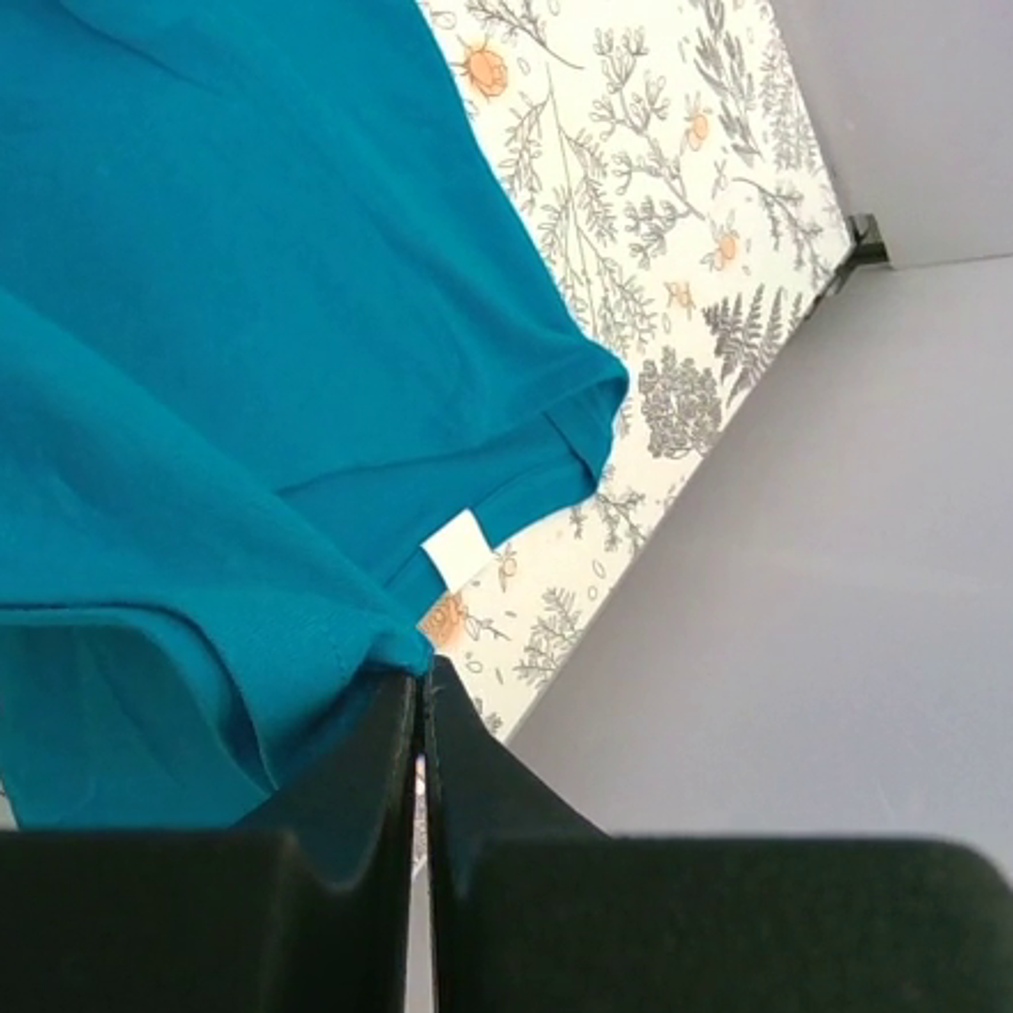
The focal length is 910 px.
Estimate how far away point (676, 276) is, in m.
0.42
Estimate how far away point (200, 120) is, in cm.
26.9
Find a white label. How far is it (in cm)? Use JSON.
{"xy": [460, 552], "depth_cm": 35.2}
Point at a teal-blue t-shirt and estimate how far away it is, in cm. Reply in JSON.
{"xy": [122, 320], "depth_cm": 26.3}
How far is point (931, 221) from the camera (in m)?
0.51
